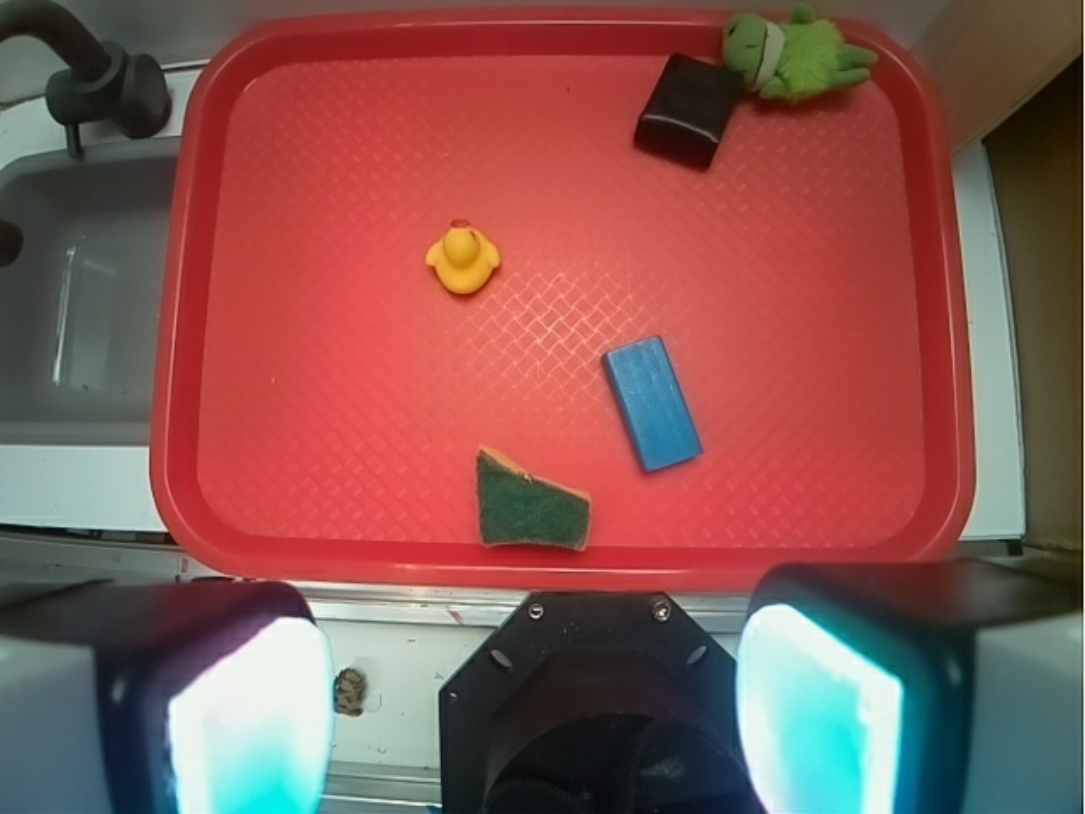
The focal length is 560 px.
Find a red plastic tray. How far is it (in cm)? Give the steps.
Pixel: (560, 562)
Endpoints: (163, 300), (965, 300)
Size in pixels = 965 - 163 = 802 px
True size ≈ 42.4 cm
Distance = focal length · true size / size in pixels = 560 · 42.4 / 802 = 29.6 cm
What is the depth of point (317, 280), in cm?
30.2
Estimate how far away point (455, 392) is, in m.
0.293
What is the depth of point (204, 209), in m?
0.302
